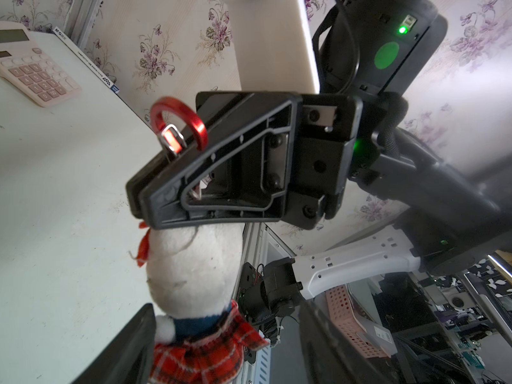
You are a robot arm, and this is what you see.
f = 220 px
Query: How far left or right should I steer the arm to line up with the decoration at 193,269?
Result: Left: 16 mm
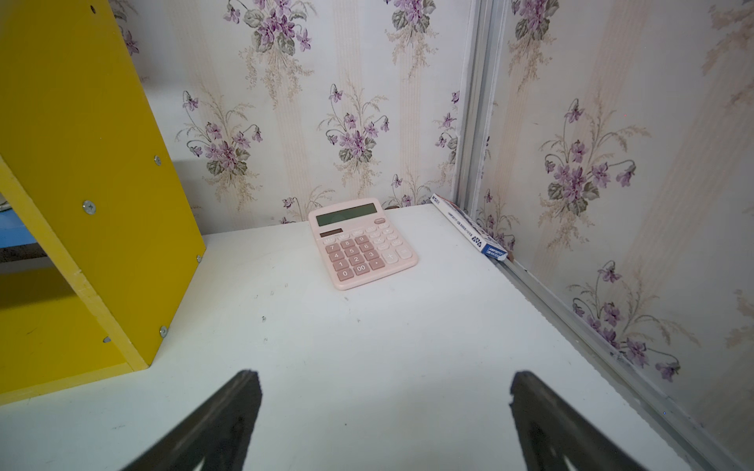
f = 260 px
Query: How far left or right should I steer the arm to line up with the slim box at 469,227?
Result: Right: 140 mm
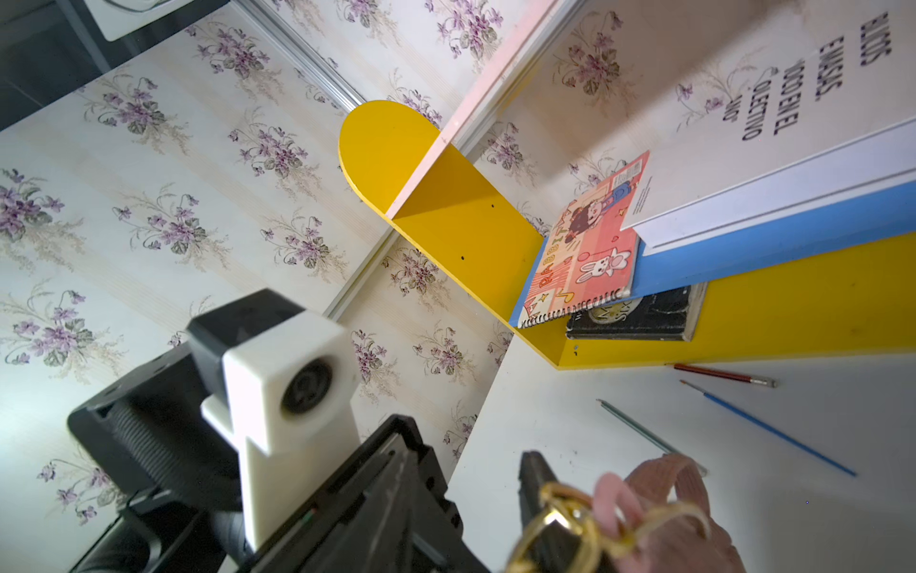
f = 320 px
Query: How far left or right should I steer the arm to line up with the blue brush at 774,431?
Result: Right: 300 mm
